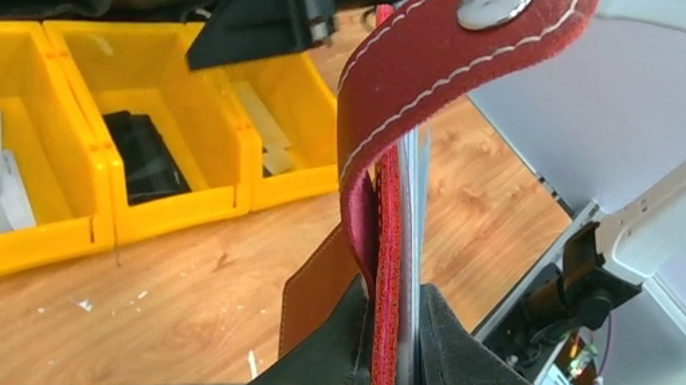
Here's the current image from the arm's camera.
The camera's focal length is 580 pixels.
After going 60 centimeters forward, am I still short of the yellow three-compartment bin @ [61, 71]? no
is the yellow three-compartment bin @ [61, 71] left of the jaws yes
